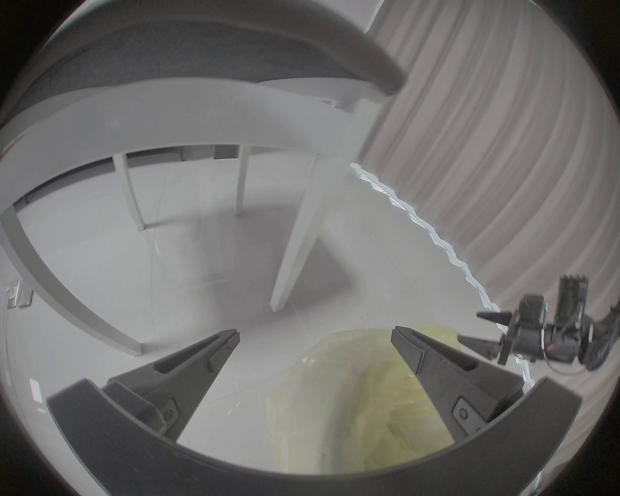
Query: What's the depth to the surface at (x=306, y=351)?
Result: Around 34.0 centimetres
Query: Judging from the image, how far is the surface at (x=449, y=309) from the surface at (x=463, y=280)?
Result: Around 42.5 centimetres
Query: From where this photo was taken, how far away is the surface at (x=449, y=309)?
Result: Around 58.8 centimetres
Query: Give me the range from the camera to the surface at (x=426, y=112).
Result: Around 85.6 centimetres
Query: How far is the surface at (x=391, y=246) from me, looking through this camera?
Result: Around 75.1 centimetres
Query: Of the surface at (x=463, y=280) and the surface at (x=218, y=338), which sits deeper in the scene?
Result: The surface at (x=463, y=280)
